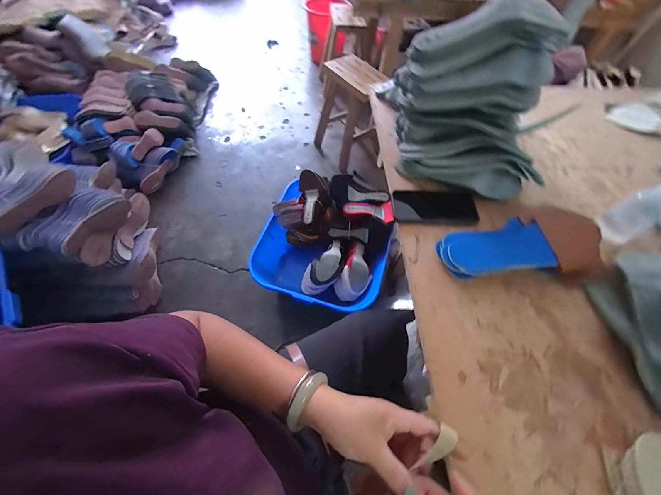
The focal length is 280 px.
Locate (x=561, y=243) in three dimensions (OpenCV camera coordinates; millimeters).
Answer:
(379, -6, 457)

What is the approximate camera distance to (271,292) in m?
1.225

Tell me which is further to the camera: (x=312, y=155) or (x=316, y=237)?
(x=312, y=155)

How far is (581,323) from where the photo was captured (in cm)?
44.1

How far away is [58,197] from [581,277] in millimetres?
1254

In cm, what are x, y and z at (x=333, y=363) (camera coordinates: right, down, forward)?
(0.6, 22.9, 54.7)

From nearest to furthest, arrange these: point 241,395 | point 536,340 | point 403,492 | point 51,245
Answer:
point 403,492 < point 241,395 < point 536,340 < point 51,245

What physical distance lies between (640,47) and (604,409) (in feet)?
6.727

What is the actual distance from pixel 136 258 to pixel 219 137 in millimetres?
1077

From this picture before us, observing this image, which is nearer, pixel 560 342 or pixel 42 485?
pixel 42 485

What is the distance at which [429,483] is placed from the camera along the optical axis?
28.5 cm

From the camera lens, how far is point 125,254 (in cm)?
90.2

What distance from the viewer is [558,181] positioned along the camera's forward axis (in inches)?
24.52

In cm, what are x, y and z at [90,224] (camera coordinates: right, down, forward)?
(-69.9, -6.7, 80.9)

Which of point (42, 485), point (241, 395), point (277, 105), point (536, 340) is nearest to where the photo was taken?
point (42, 485)

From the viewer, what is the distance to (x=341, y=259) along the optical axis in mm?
1143

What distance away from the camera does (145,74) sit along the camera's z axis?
1.559 m

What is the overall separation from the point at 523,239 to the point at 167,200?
4.905ft

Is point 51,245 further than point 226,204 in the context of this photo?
No

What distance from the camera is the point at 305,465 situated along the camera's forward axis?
1.215ft

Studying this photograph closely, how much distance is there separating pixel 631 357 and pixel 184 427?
1.941ft

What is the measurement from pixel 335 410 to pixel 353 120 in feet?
4.898

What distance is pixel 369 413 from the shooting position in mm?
297
